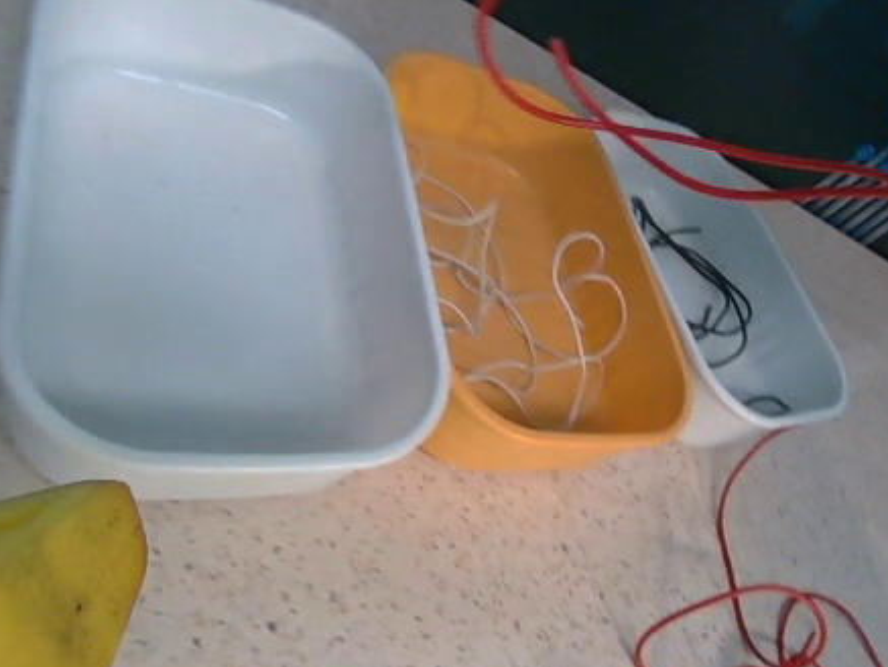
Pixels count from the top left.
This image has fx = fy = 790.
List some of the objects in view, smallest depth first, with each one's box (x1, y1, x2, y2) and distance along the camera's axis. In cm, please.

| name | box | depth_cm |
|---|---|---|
| white wire | [408, 142, 628, 429] | 44.7 |
| orange plastic tray | [386, 53, 691, 470] | 53.8 |
| white plastic tray | [599, 134, 847, 447] | 56.8 |
| black wire | [630, 195, 754, 370] | 60.5 |

